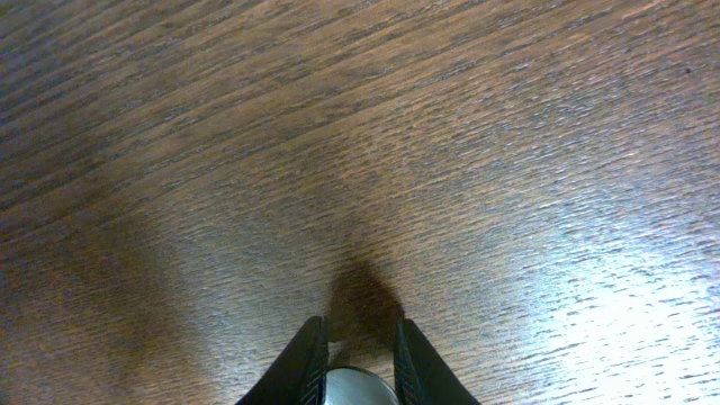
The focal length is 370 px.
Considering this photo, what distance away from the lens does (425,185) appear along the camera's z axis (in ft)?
0.29

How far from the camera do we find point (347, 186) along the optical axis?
92mm

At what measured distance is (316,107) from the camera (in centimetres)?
8.9

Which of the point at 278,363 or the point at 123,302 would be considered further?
the point at 123,302

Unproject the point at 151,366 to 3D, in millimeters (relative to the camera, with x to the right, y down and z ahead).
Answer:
(-62, 50, 109)

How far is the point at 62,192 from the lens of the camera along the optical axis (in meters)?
0.10

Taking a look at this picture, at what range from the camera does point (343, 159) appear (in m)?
0.09

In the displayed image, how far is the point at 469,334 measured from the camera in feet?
0.31

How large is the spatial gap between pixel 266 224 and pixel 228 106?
3.1 centimetres

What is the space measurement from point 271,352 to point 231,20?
8.8 centimetres

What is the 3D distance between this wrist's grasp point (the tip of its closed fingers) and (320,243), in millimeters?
26

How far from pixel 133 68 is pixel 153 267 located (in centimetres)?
5.4

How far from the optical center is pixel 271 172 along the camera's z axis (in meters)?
0.09

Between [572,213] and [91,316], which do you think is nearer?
[572,213]

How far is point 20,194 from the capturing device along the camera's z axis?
0.10 metres

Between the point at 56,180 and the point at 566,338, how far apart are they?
5.64 inches

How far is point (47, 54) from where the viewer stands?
9.4cm

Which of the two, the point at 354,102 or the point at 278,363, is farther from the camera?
the point at 354,102

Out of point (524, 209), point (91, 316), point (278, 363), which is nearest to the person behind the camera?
point (278, 363)

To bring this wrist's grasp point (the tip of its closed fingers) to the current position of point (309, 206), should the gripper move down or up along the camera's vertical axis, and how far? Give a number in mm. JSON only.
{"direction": "up", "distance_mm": 33}

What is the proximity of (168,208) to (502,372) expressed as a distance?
0.10 metres

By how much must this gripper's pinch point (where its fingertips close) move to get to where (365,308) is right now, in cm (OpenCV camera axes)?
(0.2, -0.6, 0.2)

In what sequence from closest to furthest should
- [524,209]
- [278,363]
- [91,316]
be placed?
[278,363], [524,209], [91,316]

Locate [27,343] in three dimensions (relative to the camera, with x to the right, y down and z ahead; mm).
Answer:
(-102, 44, 112)

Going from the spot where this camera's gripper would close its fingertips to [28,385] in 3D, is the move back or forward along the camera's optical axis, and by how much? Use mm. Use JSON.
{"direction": "forward", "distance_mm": 20}

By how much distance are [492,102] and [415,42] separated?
0.074 ft

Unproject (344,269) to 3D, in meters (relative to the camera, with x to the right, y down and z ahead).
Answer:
(-0.003, 0.018, 0.096)
